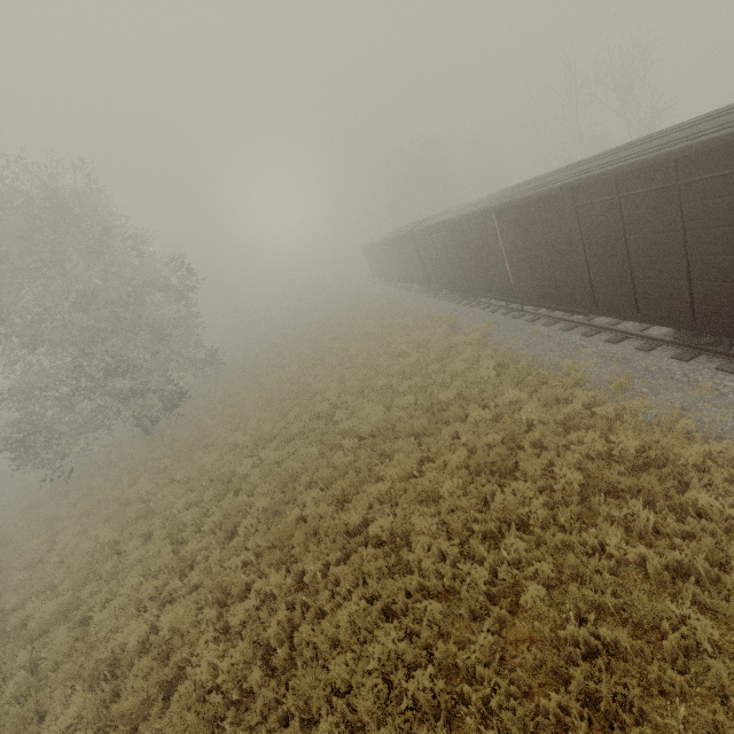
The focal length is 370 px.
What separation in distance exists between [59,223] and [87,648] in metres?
17.3

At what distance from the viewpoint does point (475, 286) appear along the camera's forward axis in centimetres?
1697

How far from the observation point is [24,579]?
1270cm

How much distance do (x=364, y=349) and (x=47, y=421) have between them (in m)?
17.4

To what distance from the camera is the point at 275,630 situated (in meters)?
6.91

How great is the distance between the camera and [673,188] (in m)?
6.89

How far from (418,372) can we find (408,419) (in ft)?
11.3

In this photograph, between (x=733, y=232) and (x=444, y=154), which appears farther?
(x=444, y=154)

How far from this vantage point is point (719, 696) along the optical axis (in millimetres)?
4297

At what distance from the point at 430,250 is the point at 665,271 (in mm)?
13698

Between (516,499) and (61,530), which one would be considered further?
(61,530)

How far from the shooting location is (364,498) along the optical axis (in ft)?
31.4

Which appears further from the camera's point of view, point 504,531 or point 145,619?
point 145,619

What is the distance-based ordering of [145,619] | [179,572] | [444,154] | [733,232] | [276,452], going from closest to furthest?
[733,232] → [145,619] → [179,572] → [276,452] → [444,154]

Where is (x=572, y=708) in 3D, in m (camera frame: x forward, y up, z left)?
(4.57, -4.25, -2.56)

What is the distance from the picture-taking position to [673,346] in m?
9.40

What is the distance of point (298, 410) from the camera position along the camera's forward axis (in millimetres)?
16719

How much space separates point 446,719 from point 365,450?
6.91 m

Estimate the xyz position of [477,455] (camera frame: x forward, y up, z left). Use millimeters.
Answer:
(8773, -2125, -2646)

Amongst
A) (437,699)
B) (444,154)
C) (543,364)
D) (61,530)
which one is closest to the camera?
(437,699)

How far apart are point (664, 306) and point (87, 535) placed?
1975 cm

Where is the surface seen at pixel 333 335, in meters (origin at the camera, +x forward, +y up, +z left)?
(28.80, 2.47, 2.65)
